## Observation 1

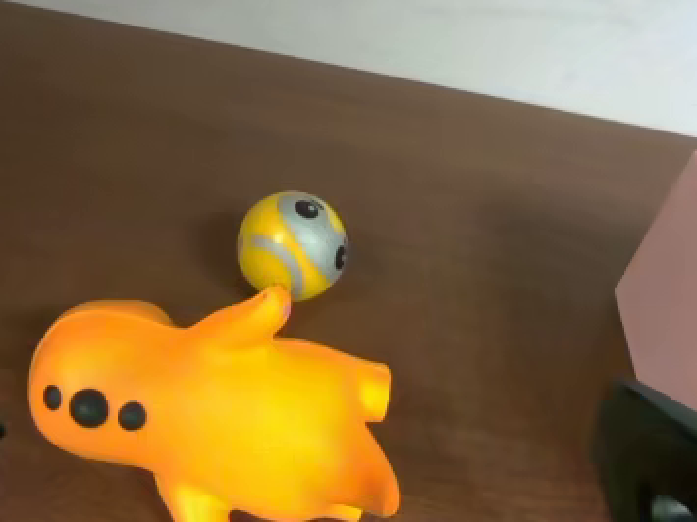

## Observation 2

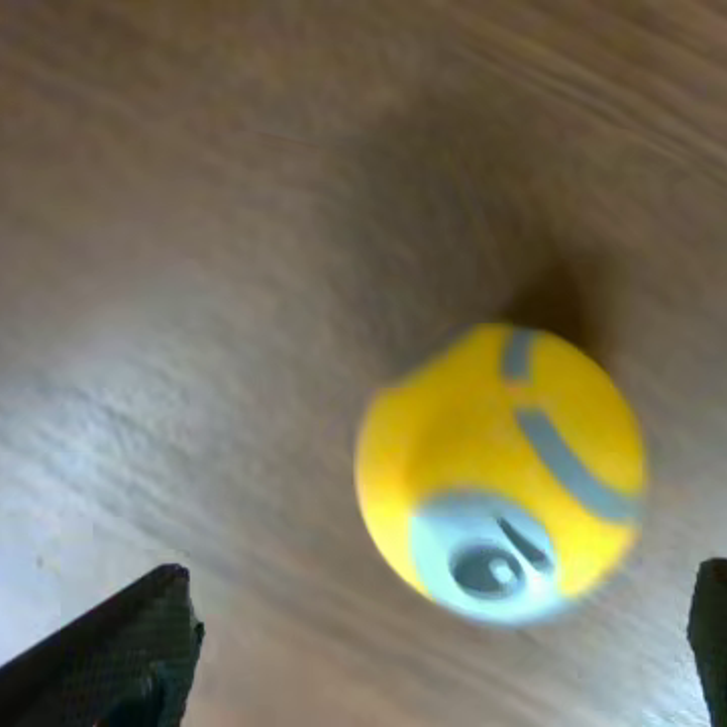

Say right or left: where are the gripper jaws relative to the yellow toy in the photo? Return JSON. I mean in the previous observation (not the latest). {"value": "right"}
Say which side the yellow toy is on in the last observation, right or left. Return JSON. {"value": "right"}
